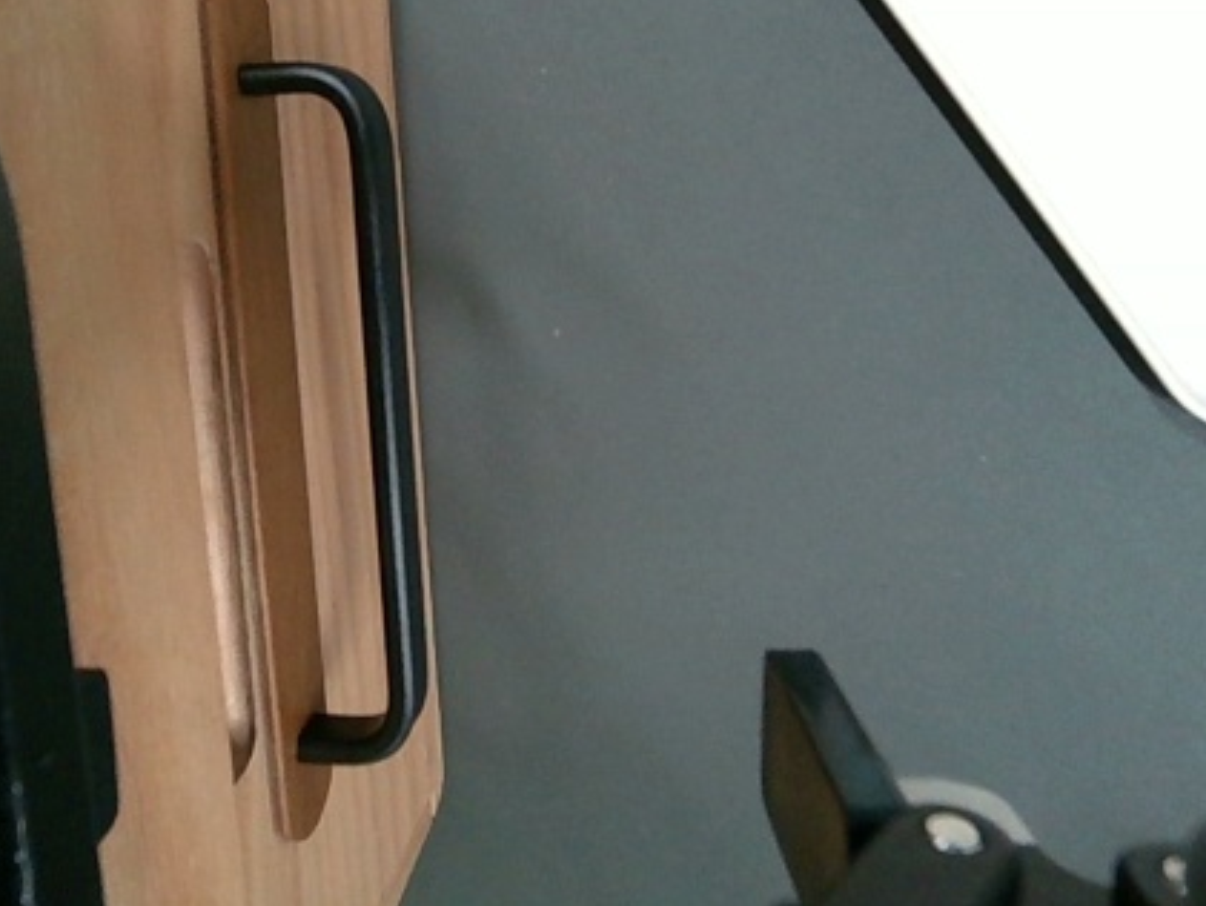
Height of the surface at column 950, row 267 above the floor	0 cm
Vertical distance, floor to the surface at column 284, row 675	14 cm
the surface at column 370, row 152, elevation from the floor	14 cm
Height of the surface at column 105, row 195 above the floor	19 cm
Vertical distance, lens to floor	37 cm
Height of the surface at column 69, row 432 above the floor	21 cm
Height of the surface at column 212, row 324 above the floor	15 cm
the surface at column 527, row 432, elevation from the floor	0 cm
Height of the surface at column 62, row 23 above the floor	19 cm
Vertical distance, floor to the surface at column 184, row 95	15 cm
